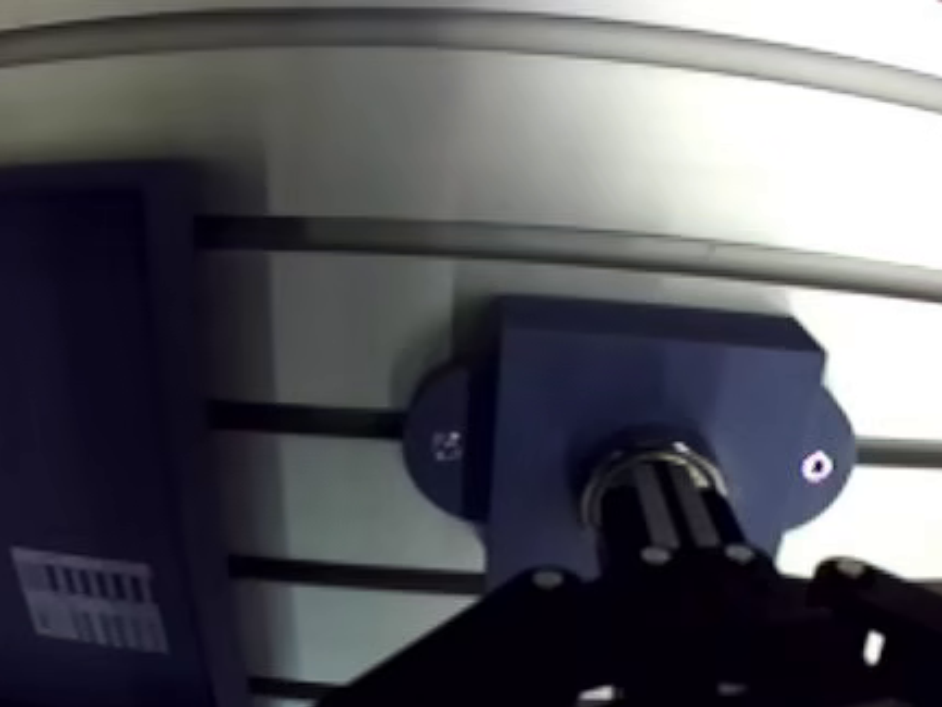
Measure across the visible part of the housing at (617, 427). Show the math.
Physical size: about 11.2 cm
Edges: (404, 451), (836, 404)
Size in pixels = sqrt((836 - 404)^2 + (451 - 404)^2) = 435 px
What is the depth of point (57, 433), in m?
0.21
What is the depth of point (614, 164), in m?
0.19
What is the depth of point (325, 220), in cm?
19.7
